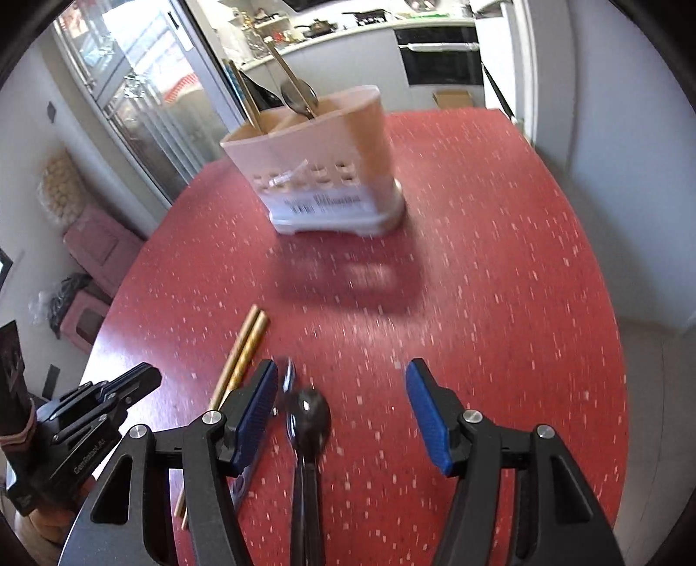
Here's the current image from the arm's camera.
**how far away is the spot at pixel <275, 231> from the camera in this shot
Roughly is fine.**
32 cm.

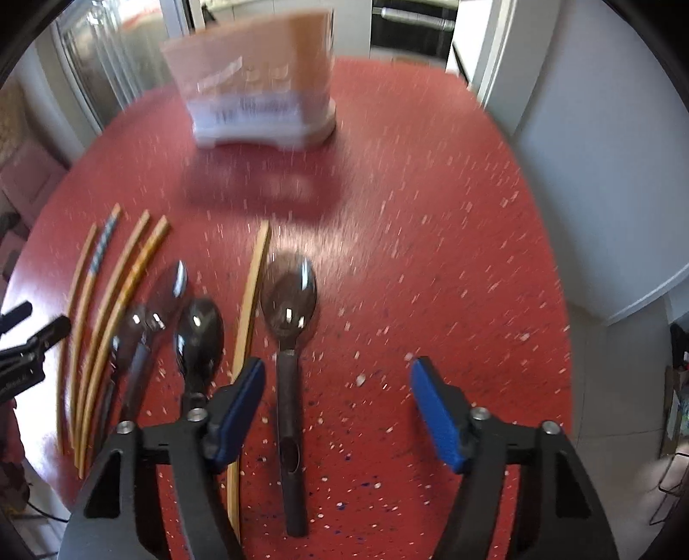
**how far away is the spot at pixel <223, 79> from the camera in this shot
Roughly is fine.**
15 cm.

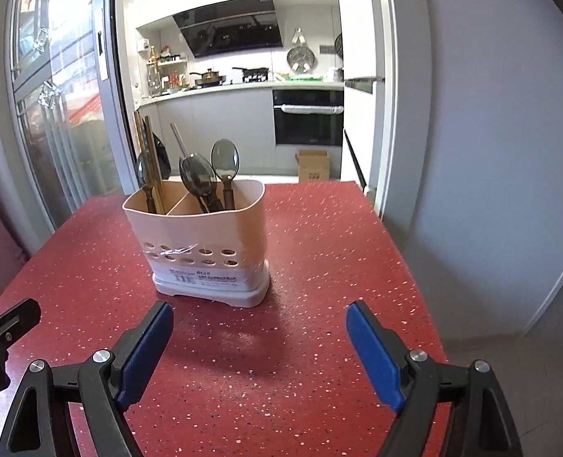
**how far away is the spot at pixel <369, 216> from the camera in this shot
Roughly is fine.**
45 cm.

